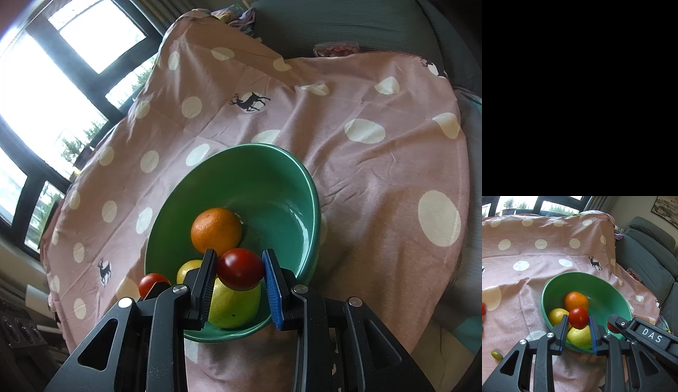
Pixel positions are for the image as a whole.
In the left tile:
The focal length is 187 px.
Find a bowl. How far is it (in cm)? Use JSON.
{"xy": [313, 195], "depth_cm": 11.9}
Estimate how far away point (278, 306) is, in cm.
7.0
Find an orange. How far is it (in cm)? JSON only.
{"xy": [216, 230], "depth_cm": 20.0}
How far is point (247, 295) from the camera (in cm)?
14.9
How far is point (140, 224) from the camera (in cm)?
39.1
